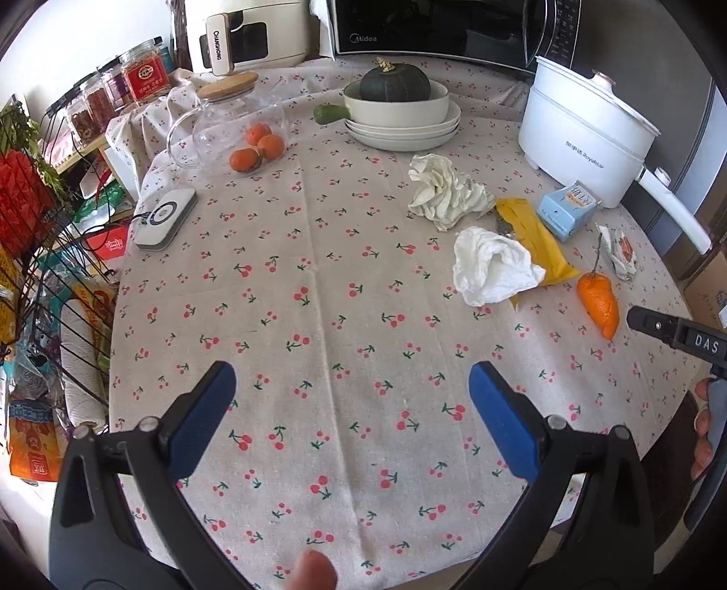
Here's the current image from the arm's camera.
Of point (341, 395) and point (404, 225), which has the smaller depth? point (341, 395)
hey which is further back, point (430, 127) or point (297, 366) point (430, 127)
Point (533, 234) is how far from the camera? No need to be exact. roughly 22 cm
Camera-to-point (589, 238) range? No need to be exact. roughly 26 cm
